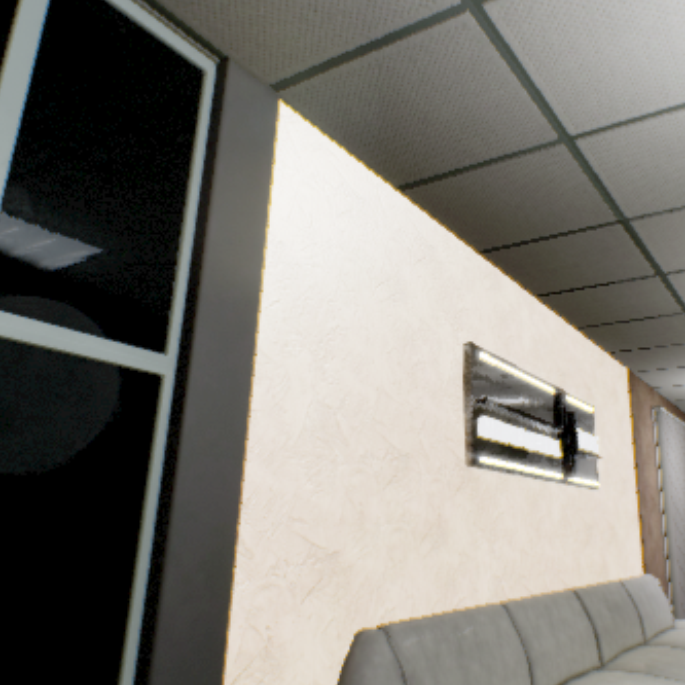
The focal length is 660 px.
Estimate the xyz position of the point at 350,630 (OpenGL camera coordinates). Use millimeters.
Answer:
(57, -1226, -2887)

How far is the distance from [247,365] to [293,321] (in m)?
0.36

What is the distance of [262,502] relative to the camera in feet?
8.45

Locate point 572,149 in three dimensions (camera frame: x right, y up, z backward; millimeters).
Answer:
(1153, 962, -3106)

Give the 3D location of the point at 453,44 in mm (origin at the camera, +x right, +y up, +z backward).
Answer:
(442, 1162, -2475)

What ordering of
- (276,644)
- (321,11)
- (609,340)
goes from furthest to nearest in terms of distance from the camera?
(609,340) → (276,644) → (321,11)

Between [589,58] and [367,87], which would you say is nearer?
[589,58]

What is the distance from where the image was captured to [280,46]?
102 inches

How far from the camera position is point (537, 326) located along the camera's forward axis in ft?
16.9

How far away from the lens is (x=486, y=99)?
278 centimetres

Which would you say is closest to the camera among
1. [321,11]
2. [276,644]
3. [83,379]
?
[83,379]

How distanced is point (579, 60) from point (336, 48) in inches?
38.0

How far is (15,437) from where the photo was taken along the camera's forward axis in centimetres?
198

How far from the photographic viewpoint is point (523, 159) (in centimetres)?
321

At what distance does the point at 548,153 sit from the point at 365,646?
2404 millimetres

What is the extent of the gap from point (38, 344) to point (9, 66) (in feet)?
2.72

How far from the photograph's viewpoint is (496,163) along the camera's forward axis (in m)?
3.28

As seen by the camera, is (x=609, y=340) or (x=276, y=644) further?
(x=609, y=340)

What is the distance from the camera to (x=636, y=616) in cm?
535

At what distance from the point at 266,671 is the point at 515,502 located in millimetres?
2374

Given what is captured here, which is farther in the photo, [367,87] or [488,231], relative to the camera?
[488,231]

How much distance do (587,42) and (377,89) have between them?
882 mm

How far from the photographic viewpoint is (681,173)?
126 inches
